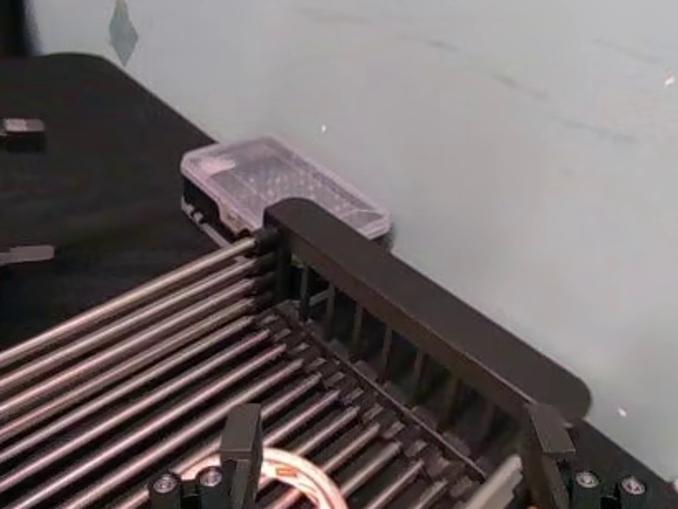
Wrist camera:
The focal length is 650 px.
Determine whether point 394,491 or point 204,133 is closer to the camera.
Point 394,491
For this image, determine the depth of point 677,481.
373 millimetres
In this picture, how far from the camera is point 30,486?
331 millimetres
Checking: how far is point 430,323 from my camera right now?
335 millimetres
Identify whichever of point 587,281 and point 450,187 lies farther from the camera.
Point 450,187
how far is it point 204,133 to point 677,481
520 millimetres
